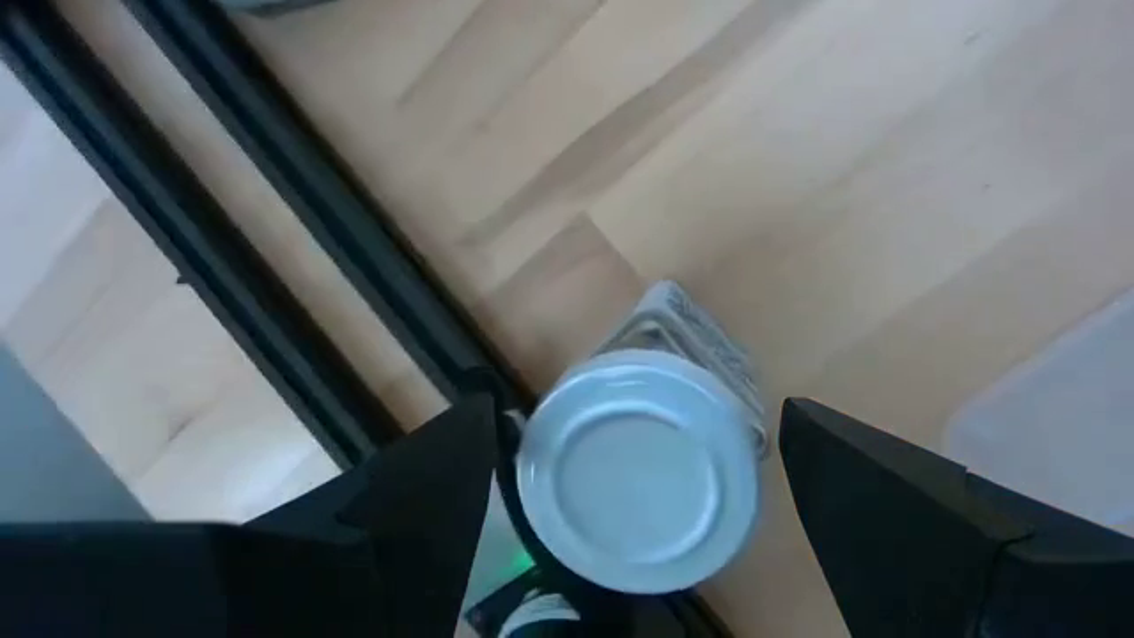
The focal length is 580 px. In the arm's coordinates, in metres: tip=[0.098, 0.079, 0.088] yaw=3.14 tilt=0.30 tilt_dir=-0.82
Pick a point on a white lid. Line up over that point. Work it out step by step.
White lid: at (635, 461)
Spot straight below the gripper: (625, 424)
Offset right in the picture ≈ 0.002 m
Offset up in the picture ≈ -0.004 m
Picture right, in the arm's axes = (cos(yaw), sin(yaw)) = (cos(3.14), sin(3.14)) = (-1.000, 0.002)
Picture up, in the arm's axes = (-sin(yaw), cos(yaw)) = (-0.002, -1.000)
Move = offset right × picture right + offset up × picture up = 0.002 × (-1.000, 0.002) + (-0.004) × (-0.002, -1.000) = (-0.002, 0.004) m
Goal = tip + move = (0.098, 0.079) + (-0.002, 0.004) = (0.096, 0.083) m
Distance to move = √((-0.002)² + 0.004²) = 0.004 m
Lined up before the move (within 0.02 m)? 0.004 < 0.02, so yes
